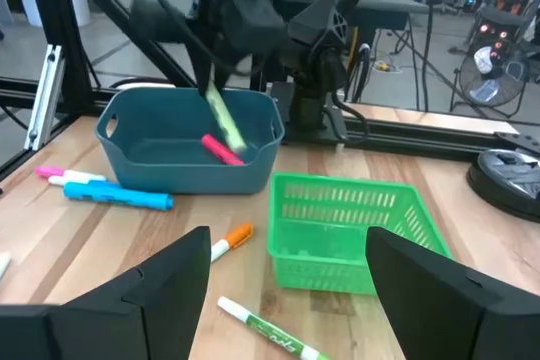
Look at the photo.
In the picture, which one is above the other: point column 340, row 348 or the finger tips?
the finger tips
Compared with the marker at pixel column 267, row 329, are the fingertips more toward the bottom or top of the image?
top
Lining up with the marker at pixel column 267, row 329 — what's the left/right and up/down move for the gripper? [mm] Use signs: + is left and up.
(3, -142)
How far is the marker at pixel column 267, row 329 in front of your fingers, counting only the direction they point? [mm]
101
